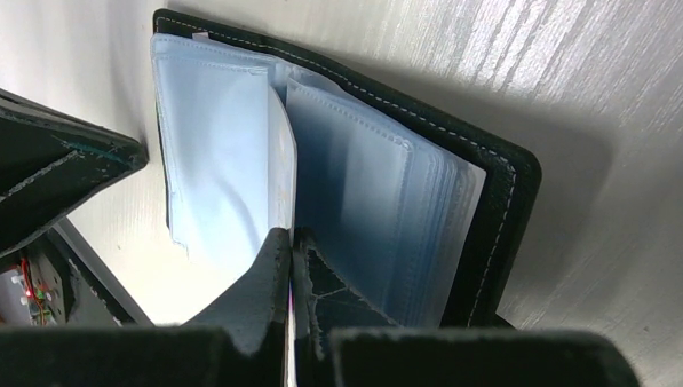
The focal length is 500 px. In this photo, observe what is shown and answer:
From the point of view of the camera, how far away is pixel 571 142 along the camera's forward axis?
0.111m

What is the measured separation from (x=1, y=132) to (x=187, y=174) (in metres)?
0.072

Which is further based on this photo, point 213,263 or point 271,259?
point 213,263

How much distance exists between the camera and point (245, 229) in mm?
192

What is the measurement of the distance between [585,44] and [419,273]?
68 millimetres

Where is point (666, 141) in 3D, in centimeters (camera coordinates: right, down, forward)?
(6.2, -1.0, 10.0)

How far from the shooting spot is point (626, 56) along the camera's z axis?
0.099 meters

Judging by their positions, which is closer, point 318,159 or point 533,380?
point 533,380

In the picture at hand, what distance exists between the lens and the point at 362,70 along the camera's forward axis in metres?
0.140

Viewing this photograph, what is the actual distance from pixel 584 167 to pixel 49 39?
28.6 centimetres

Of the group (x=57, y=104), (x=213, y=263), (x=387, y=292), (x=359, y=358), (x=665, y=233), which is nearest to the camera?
(x=359, y=358)

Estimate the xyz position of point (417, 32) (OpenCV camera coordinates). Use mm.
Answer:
(19, -40, 125)

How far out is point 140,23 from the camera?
204 mm

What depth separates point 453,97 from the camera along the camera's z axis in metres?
0.125

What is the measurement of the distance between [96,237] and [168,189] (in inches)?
5.55

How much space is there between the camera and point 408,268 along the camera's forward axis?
0.138 meters

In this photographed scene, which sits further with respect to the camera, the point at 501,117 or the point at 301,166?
the point at 301,166

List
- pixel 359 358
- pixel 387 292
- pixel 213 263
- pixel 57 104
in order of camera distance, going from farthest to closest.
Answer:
pixel 57 104 → pixel 213 263 → pixel 387 292 → pixel 359 358

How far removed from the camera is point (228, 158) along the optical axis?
0.605 ft

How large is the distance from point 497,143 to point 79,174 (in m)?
0.178

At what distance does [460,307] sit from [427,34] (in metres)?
0.071

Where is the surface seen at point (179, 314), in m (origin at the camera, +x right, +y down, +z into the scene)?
(-0.092, 0.068, 0.273)

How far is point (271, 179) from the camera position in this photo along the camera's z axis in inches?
6.66
